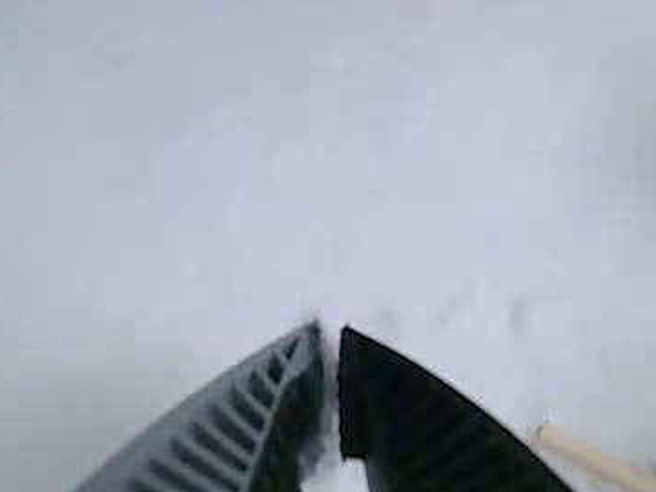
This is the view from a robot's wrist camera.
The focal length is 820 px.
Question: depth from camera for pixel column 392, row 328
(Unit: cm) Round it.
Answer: about 26 cm

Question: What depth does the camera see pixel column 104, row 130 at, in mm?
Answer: about 330 mm

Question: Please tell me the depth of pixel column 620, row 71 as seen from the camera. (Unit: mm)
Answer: about 319 mm

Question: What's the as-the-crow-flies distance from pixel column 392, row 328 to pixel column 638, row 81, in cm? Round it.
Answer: about 15 cm

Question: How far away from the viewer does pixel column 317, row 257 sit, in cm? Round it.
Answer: about 28 cm

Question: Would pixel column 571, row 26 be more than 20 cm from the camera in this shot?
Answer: yes

